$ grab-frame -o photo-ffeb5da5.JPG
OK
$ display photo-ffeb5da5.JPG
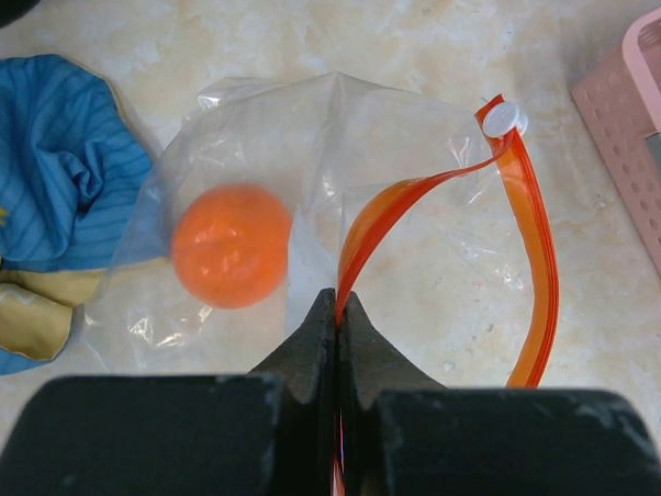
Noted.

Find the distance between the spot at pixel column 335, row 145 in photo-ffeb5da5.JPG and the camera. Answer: Approx. 32.1 centimetres
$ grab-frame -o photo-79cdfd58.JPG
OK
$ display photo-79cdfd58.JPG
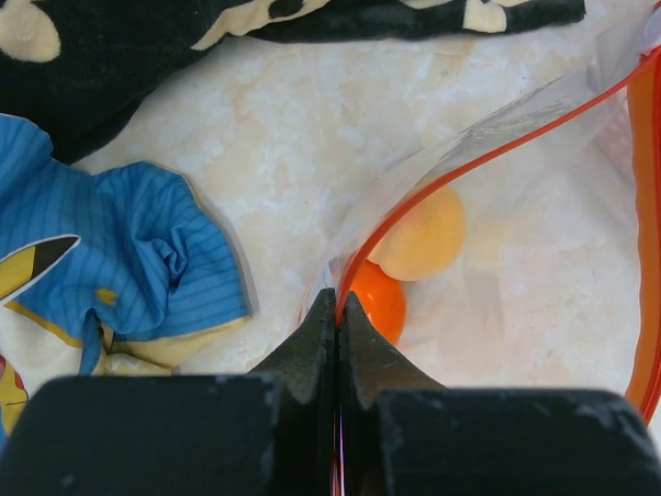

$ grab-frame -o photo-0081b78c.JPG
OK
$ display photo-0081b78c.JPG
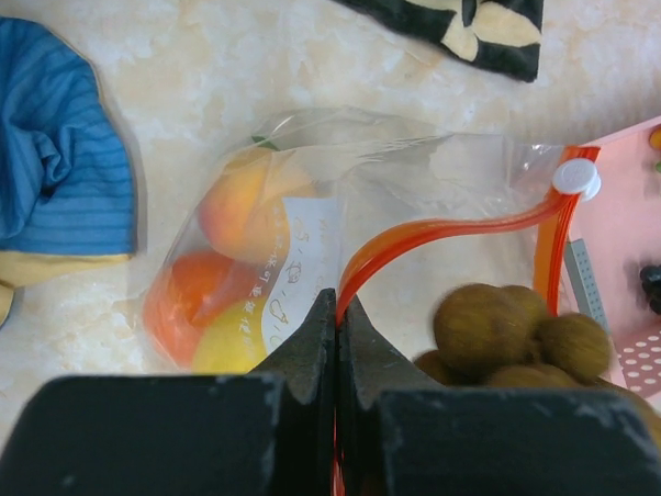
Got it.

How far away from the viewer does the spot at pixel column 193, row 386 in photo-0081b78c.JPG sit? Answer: Approx. 3.4 centimetres
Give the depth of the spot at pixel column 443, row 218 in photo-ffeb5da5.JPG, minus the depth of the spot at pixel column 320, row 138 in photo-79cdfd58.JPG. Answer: -5.6 centimetres
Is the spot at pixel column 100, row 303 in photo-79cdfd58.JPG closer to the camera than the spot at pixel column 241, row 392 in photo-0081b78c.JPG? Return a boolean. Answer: False
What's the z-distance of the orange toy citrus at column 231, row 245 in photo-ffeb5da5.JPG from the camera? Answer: Approx. 28.3 centimetres
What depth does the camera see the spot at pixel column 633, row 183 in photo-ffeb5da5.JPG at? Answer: Approx. 29.8 centimetres
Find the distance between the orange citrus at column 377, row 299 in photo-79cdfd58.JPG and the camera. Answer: Approx. 30.5 centimetres
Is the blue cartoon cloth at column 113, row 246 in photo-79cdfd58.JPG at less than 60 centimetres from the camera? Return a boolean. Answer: True
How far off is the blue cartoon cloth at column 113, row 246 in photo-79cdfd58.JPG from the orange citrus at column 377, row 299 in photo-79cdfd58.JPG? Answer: Approx. 22.2 centimetres
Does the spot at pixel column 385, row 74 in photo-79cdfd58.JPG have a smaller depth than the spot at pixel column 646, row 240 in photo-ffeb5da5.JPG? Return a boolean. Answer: False
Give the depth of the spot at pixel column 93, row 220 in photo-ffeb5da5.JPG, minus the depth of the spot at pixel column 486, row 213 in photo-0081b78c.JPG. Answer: -7.5 centimetres
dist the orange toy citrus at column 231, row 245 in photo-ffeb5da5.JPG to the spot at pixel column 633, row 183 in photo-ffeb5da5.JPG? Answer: Approx. 28.4 centimetres
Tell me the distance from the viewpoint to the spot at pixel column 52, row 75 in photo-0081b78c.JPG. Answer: Approx. 30.5 centimetres
